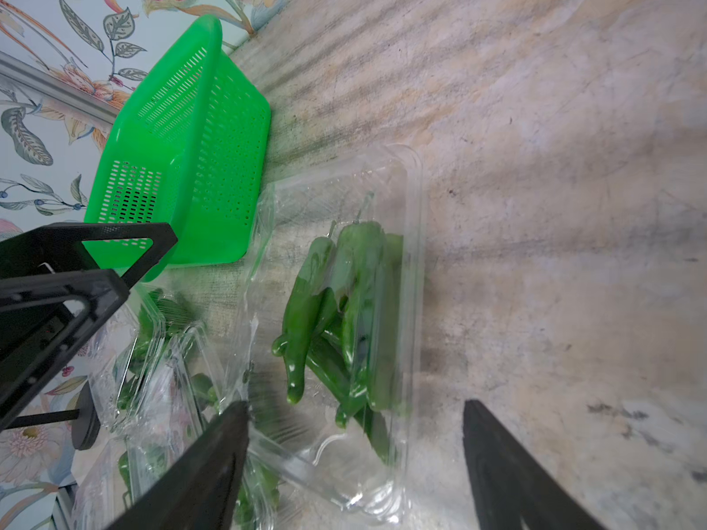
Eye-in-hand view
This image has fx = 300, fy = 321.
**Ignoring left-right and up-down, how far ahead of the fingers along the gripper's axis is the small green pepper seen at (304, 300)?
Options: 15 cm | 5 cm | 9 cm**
9 cm

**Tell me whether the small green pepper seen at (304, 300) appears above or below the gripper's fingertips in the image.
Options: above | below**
above

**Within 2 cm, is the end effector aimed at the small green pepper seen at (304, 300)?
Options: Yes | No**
No

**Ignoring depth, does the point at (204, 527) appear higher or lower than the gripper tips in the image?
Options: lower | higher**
lower

